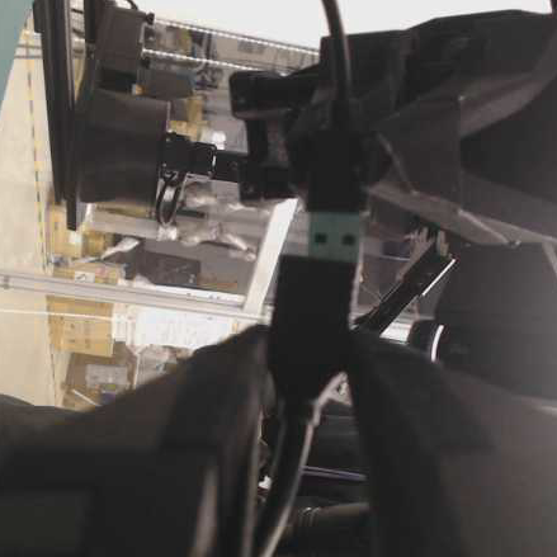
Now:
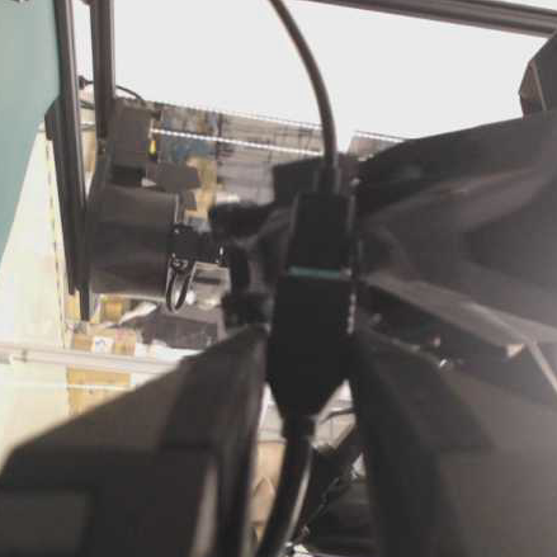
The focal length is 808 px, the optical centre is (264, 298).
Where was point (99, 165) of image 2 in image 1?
[88, 69]
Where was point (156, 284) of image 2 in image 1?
[146, 194]
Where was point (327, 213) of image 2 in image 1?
moved
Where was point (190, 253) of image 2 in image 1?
[182, 163]
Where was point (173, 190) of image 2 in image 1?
[164, 98]
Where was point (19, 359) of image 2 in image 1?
[0, 286]
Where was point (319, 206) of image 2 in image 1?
moved
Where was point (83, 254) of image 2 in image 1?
[70, 160]
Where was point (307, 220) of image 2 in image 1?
moved
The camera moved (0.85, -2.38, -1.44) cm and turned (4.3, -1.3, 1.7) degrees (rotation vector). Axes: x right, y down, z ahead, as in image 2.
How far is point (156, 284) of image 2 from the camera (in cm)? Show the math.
In image 1: (146, 194)
Lens distortion: small
Without the rotation = (146, 194) rotated by (-4.3, 1.3, -1.7) degrees = (163, 259)
Parallax in y = 259 - 284 = -25 px
Pixels from centre = 259 - 298 = -39 px
Depth = (focal length * move down - pixels from centre * move ahead) / parallax = (808 * (-2.38) - (-39) * (-1.44)) / (-25) = (-1923.04 - 56.16) / (-25) = -1979.2 / (-25) = 79.2 cm
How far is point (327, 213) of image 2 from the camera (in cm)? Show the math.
In image 1: it moved, so can't triangulate
Depth by eye ≈ 16.3 cm
